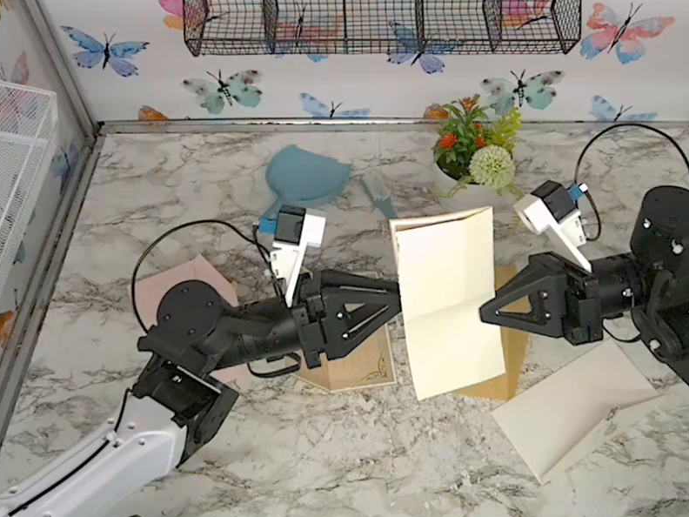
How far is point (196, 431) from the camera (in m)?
0.59
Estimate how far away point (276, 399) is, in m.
0.91
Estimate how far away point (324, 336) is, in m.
0.61
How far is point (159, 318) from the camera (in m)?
0.57
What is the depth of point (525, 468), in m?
0.85
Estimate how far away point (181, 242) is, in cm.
107.9
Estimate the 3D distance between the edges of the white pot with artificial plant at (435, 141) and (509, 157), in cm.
12.1
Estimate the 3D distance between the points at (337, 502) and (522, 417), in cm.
26.9
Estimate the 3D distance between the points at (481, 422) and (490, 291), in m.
0.34
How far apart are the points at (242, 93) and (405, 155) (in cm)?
32.8
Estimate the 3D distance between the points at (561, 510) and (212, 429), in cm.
47.3
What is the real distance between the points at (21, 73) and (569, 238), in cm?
90.8
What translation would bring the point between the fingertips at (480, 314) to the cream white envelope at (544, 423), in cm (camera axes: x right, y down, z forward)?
12.7, 19.2, 24.1
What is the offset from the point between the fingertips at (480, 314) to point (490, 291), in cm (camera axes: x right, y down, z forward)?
0.8, -2.4, -1.0
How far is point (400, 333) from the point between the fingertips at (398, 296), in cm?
4.1
